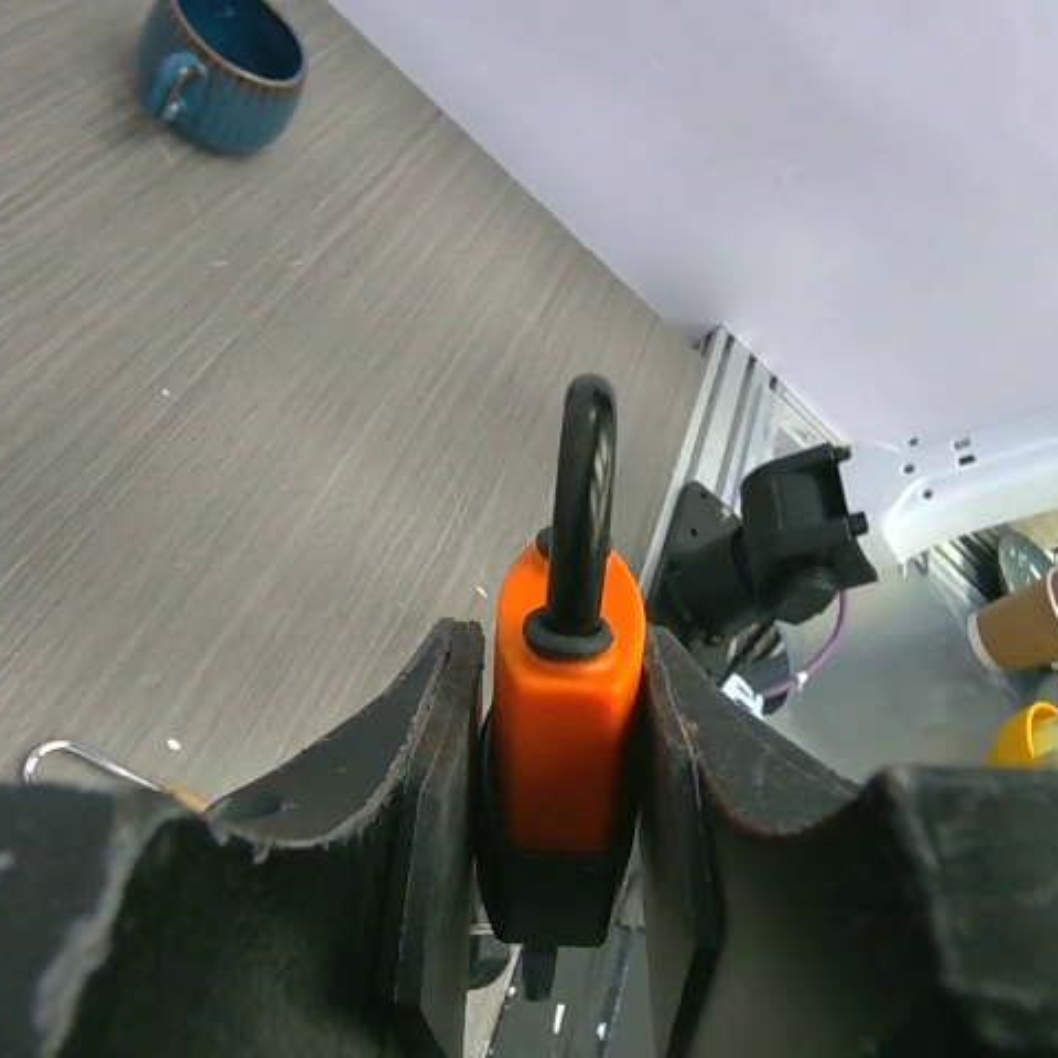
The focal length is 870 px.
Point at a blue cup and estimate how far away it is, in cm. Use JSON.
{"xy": [190, 71], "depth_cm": 44.9}
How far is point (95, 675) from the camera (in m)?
0.35
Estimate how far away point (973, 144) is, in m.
0.64
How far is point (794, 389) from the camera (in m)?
0.83
